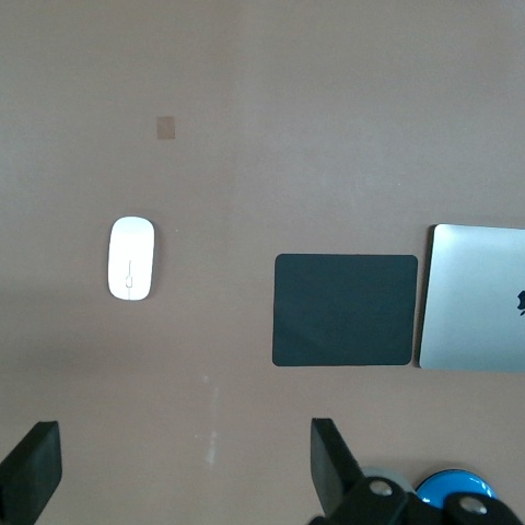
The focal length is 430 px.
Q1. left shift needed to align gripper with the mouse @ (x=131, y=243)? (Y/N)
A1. Y

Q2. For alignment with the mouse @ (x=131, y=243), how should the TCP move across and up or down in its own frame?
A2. left: 4.0 inches, up: 2.3 inches

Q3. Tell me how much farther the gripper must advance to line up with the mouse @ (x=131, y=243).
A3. 16.2 inches

